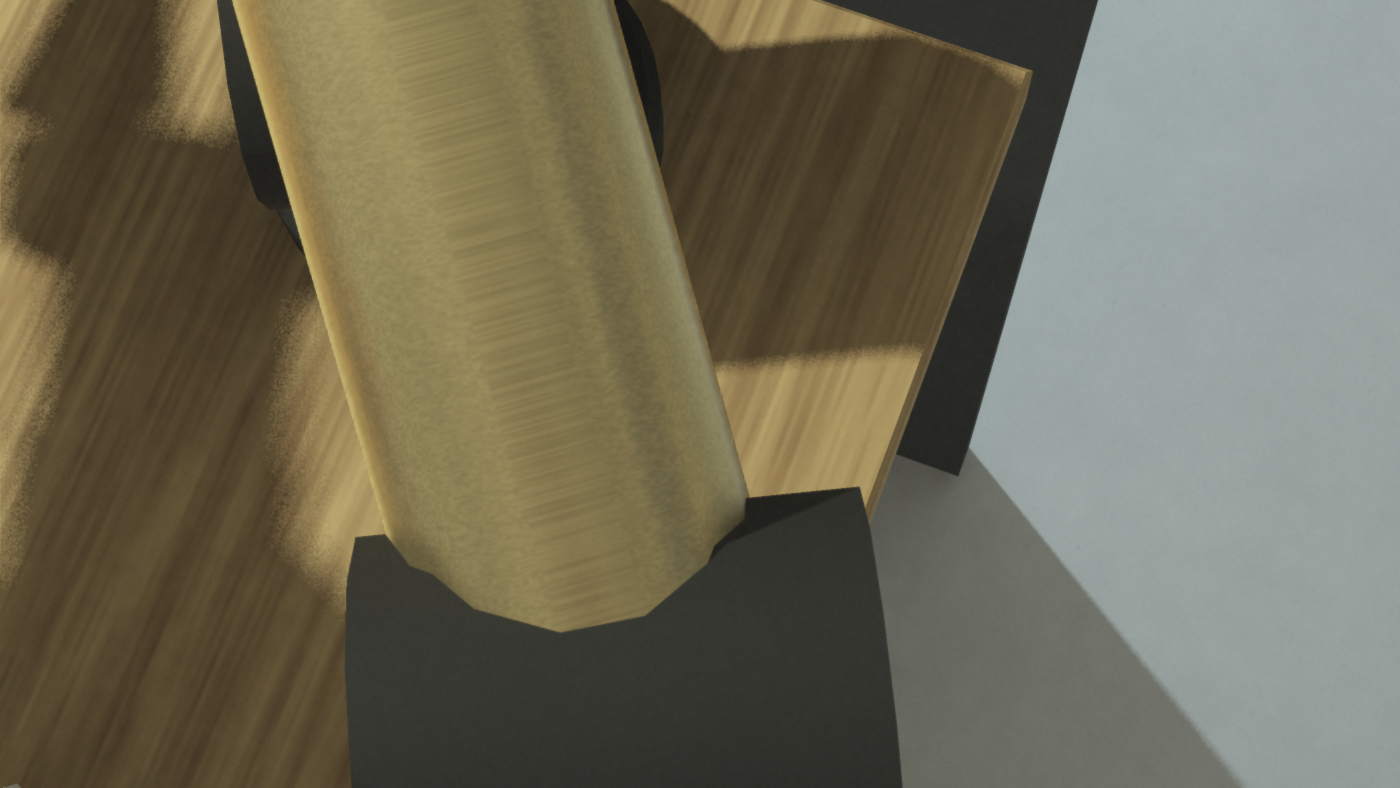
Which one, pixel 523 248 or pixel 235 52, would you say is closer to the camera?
pixel 523 248

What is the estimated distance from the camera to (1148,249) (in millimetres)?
1634

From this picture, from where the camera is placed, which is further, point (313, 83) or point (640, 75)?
point (640, 75)

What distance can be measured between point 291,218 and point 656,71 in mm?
128

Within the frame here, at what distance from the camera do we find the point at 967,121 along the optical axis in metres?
0.876

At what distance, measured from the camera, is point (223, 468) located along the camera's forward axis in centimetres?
84.8

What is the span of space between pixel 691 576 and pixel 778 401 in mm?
312

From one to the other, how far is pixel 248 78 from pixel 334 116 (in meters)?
0.218

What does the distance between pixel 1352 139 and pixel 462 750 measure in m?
1.239

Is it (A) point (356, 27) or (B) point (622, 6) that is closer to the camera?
(A) point (356, 27)

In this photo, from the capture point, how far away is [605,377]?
0.533 m

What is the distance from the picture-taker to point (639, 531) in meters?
0.535

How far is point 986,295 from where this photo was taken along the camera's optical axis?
1271 mm

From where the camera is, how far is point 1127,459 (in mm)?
1596

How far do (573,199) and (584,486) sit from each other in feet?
0.193

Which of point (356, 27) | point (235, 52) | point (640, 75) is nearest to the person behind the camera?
point (356, 27)

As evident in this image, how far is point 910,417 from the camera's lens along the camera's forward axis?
1514 millimetres

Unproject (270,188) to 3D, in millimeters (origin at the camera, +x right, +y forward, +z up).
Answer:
(-127, 767, 61)

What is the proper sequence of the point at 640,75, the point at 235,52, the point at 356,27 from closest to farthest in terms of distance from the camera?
the point at 356,27, the point at 235,52, the point at 640,75

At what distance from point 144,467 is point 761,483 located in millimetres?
201

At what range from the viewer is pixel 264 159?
0.754 meters

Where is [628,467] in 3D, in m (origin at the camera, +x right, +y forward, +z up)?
(-0.015, 0.535, -0.015)

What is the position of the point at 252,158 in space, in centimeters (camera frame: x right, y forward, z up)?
(-13.0, 75.3, 6.8)
